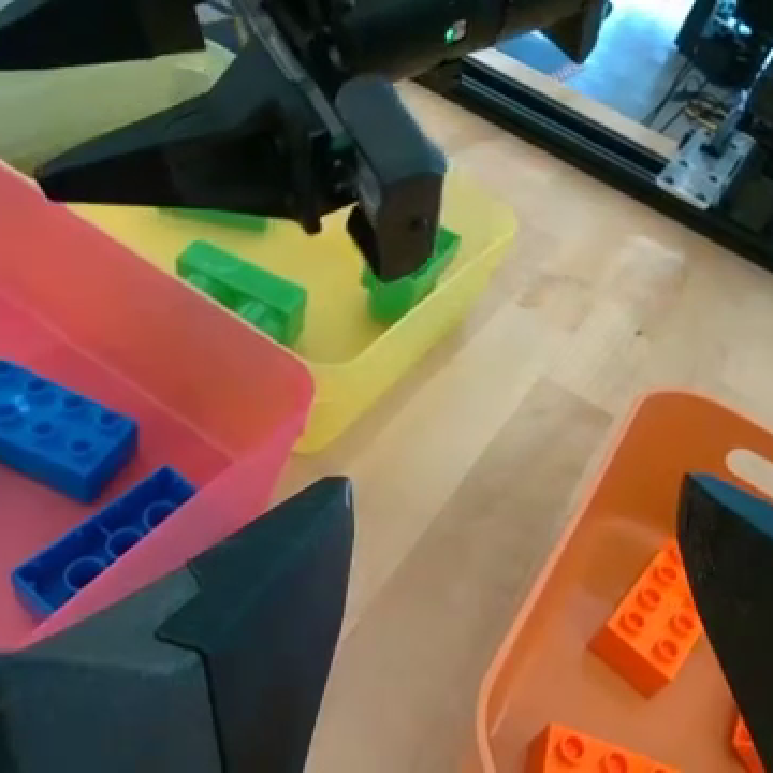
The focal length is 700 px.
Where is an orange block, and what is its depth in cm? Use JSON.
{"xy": [647, 636], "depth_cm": 27.5}
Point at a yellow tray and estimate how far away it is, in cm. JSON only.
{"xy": [26, 114], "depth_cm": 36.5}
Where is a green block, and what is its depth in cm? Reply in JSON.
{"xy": [252, 290], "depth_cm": 33.2}
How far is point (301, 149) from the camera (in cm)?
19.1
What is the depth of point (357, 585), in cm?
28.0
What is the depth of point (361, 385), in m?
0.306
